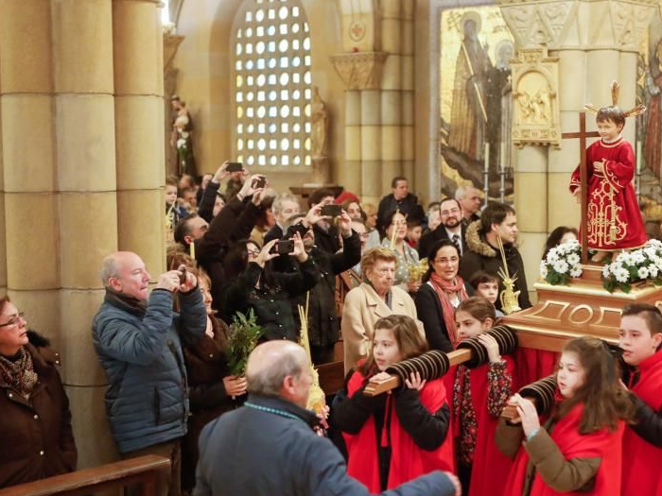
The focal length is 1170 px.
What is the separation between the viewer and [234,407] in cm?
632

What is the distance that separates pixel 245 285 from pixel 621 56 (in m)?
5.11

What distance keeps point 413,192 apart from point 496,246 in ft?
29.1

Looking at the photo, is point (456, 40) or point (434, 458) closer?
point (434, 458)

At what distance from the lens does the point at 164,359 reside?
5687 millimetres

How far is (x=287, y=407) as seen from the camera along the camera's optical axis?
3770 millimetres

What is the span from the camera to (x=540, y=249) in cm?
1094

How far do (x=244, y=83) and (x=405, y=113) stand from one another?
12.1 ft

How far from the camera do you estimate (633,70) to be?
10585 mm

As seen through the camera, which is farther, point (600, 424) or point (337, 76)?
point (337, 76)

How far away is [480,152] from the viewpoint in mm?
16165

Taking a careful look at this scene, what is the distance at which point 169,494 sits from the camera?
6016 mm

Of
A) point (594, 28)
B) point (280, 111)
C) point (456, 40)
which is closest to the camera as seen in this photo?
point (594, 28)

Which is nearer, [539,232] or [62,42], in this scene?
[62,42]

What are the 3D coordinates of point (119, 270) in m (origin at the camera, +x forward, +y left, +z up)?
(5.63, 1.01, -0.11)

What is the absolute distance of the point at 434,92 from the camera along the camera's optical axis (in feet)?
54.4

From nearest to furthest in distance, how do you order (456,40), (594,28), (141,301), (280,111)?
(141,301) < (594,28) < (456,40) < (280,111)

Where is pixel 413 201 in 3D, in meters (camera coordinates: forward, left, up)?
(13.82, -0.98, 0.55)

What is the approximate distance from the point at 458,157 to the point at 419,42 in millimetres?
1799

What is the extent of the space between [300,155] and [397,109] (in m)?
2.51

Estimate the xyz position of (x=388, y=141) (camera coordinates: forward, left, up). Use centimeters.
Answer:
(1695, -83, 155)

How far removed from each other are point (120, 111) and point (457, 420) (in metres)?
2.37

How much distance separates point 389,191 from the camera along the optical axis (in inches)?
665
